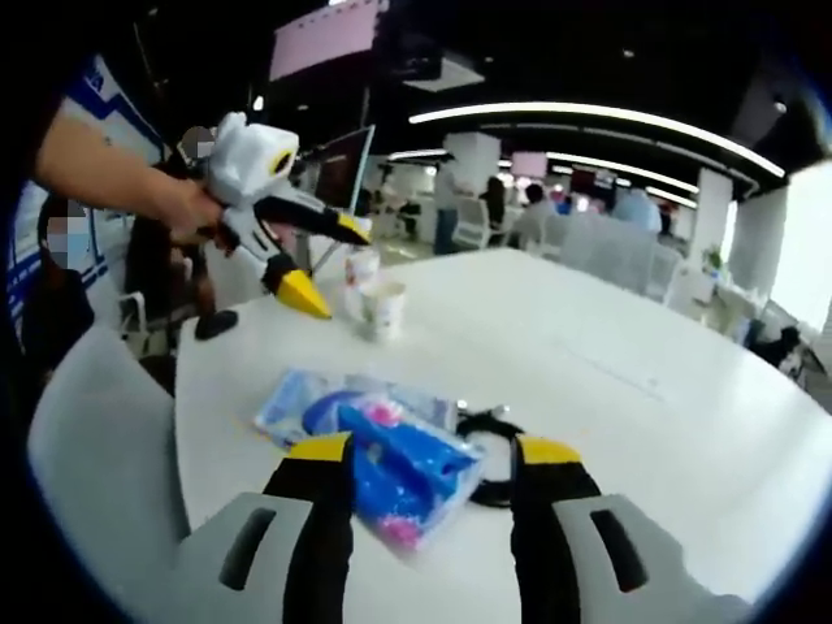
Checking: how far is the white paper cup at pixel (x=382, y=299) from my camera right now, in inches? approx. 15.4 in
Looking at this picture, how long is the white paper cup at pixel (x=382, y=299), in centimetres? approx. 9.6 cm
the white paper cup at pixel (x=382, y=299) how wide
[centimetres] approx. 6.1 cm
